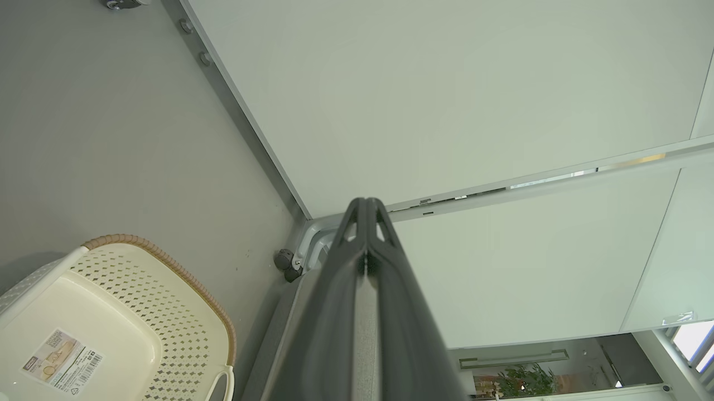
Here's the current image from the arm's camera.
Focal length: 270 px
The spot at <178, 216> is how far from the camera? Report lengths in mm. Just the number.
578

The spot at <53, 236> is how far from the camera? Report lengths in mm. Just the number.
374

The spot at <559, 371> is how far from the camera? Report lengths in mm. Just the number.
3924

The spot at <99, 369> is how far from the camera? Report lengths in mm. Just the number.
381

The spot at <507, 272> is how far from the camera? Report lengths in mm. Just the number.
1048

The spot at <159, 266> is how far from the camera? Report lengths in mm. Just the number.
384

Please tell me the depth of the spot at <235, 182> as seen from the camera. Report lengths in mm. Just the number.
762

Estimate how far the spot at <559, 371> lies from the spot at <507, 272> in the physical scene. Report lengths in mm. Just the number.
4468

